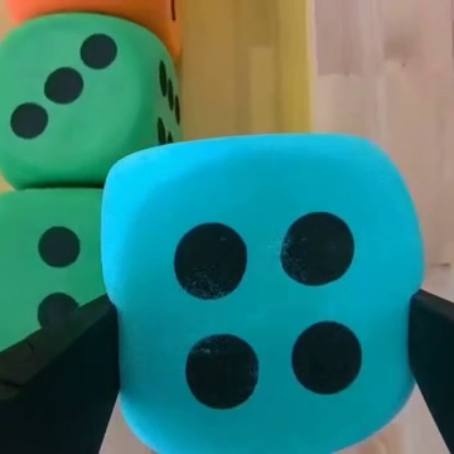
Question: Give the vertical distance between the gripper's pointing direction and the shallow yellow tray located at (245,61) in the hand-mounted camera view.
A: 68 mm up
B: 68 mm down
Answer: A

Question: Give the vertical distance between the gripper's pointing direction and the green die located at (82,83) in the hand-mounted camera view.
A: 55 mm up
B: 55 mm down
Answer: A

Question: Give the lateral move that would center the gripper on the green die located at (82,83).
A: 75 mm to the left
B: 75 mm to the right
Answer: A

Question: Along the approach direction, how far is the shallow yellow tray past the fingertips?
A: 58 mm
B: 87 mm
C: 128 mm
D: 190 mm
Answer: D

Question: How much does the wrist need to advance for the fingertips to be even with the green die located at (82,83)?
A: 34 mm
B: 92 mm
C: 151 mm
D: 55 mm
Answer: B

